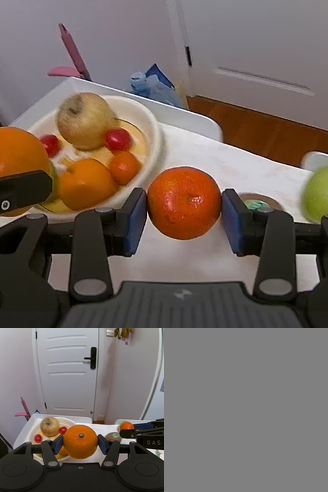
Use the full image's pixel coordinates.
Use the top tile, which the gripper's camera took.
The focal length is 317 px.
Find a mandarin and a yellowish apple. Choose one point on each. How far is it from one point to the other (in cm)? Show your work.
Mandarin: pixel (184, 202), depth ≈ 13.3 cm
Yellowish apple: pixel (85, 120), depth ≈ 37.0 cm
Difference in the image plane ≈ 12.3 cm
Depth difference = 37.0 - 13.3 = 23.7 cm
Straight-line distance = √(difference in the image plane² + depth difference²) = √(12.3² + 23.7²) = 26.7 cm
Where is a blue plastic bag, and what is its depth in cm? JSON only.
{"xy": [150, 85], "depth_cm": 107.0}
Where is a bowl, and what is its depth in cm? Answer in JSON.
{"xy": [150, 132], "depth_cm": 38.6}
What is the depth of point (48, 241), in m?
0.085
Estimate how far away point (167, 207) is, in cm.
13.3
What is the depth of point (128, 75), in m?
1.321
